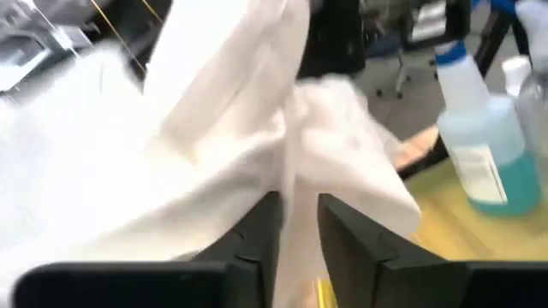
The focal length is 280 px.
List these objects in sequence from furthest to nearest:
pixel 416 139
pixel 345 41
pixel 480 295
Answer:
pixel 416 139 → pixel 345 41 → pixel 480 295

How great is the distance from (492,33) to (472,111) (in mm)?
137

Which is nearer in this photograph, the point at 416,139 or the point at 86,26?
the point at 416,139

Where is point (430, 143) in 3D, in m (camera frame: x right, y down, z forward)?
(0.338, -0.029, 0.602)

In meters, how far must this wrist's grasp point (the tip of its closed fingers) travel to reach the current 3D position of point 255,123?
0.04

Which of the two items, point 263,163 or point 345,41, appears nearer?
point 263,163

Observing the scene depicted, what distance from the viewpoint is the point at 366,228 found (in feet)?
0.24

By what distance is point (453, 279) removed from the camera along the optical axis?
1.44 inches

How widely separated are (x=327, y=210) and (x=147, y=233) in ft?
0.23

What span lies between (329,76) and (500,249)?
0.35 m

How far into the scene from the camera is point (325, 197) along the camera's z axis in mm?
99

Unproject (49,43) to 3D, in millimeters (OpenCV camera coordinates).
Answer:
(-2966, -1487, 3590)

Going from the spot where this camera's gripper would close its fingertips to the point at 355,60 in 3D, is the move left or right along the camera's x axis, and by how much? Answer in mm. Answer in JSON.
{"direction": "right", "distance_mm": 35}

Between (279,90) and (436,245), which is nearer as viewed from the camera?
(279,90)

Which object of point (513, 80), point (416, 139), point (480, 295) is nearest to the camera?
point (480, 295)

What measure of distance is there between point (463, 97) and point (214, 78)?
34.1 centimetres

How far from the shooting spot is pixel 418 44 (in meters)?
0.16

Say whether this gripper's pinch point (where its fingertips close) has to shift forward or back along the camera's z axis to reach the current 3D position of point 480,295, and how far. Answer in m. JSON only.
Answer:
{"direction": "back", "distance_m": 0.074}

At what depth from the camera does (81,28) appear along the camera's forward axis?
3893 mm

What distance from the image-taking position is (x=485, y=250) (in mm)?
356

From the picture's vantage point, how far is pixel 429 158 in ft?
1.56

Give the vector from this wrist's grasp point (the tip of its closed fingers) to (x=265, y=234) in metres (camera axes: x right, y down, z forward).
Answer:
(-0.013, 0.001, -0.040)

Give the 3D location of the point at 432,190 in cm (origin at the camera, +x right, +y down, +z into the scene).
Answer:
(26.8, 5.8, 47.0)

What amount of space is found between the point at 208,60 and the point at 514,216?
1.471ft

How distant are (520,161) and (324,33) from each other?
342 mm

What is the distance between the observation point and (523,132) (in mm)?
335

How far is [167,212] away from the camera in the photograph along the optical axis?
0.341ft
